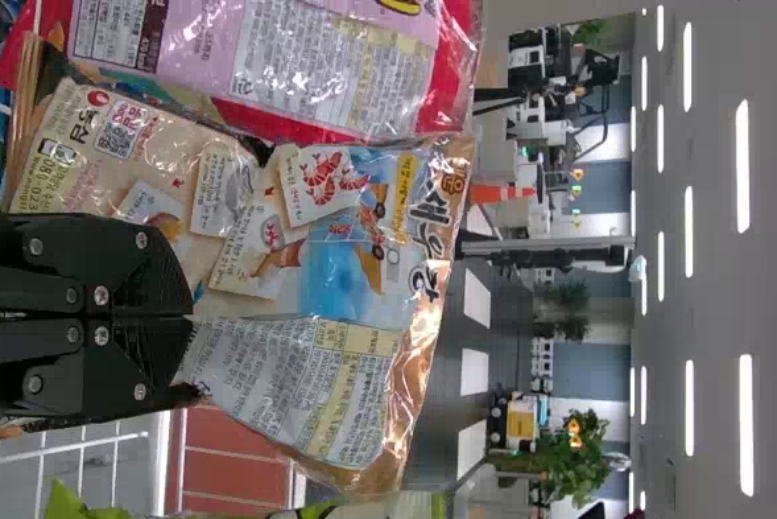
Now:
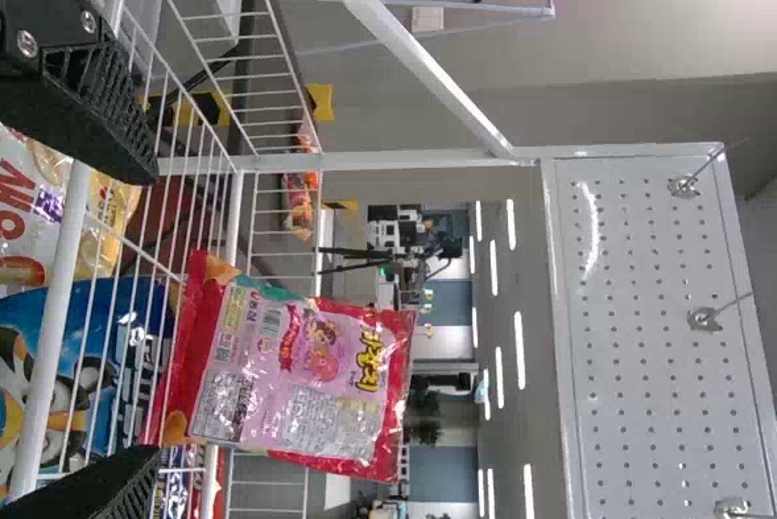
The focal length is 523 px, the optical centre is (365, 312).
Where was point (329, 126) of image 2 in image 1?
out of view
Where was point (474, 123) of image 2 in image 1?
out of view
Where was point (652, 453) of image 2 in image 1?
out of view
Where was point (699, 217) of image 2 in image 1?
out of view
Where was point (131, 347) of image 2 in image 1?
out of view
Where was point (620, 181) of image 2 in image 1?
out of view
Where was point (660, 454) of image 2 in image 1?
out of view
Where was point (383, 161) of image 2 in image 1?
out of view
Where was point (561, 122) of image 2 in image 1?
out of view
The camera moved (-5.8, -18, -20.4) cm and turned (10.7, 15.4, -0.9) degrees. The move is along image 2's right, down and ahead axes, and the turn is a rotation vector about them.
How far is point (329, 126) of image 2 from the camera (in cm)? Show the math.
In image 1: out of view, so can't triangulate
Depth: about 214.4 cm
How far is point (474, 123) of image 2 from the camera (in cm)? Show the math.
In image 1: out of view, so can't triangulate
Depth: about 50.9 cm
